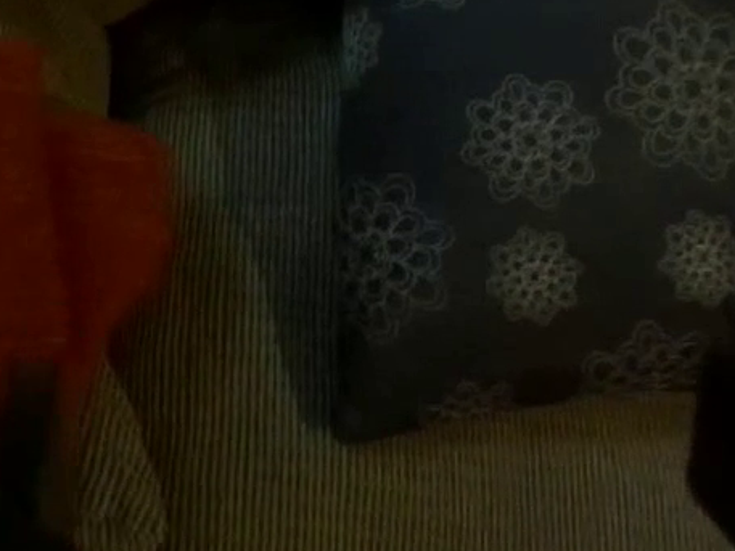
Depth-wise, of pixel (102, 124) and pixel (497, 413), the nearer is pixel (102, 124).
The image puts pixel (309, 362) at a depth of 73 centimeters.
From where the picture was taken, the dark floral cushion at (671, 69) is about 72 centimeters away.
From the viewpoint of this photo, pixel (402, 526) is 71 centimeters away.
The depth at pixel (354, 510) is 70 centimeters.
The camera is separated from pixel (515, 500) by 75 centimeters.
